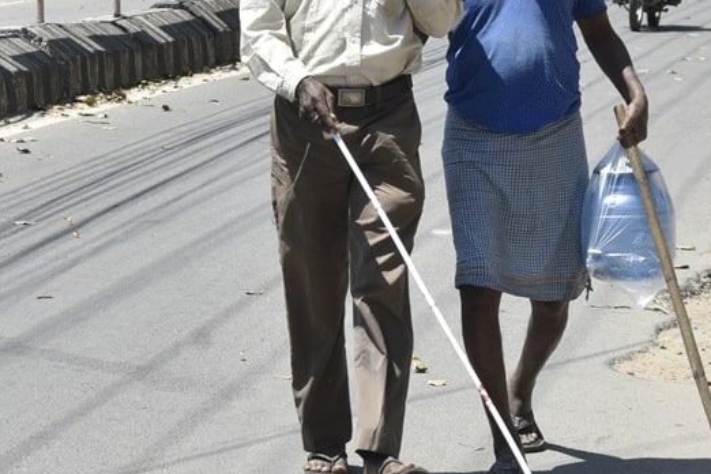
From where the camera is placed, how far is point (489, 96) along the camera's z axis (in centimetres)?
523

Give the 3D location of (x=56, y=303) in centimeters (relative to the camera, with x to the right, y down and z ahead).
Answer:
(-115, 25, 774)

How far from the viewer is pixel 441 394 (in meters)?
6.41

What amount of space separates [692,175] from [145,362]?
5.06m

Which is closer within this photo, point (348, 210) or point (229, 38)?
point (348, 210)

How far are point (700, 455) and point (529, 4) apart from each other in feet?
4.65

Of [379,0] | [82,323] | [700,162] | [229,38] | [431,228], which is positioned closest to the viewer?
[379,0]

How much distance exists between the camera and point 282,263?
5.25 meters

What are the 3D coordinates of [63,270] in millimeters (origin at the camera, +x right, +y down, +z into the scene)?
(-1212, 137, 8354)

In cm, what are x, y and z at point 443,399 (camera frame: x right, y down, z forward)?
(28, 51, 633)

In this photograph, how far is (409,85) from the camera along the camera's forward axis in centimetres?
522

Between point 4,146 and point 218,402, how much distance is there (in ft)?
19.6

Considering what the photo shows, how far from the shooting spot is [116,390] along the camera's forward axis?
21.2 ft

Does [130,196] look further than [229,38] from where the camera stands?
No

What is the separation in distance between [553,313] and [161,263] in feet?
10.9

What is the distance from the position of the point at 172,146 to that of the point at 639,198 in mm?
7061

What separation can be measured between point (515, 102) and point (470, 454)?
1098 millimetres

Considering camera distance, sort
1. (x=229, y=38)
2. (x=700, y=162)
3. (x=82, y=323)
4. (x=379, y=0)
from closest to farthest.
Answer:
(x=379, y=0)
(x=82, y=323)
(x=700, y=162)
(x=229, y=38)

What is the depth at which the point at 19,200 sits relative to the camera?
1001 cm

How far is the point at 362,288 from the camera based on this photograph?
5.11 metres

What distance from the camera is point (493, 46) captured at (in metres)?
5.20

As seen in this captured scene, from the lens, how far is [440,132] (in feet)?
41.6
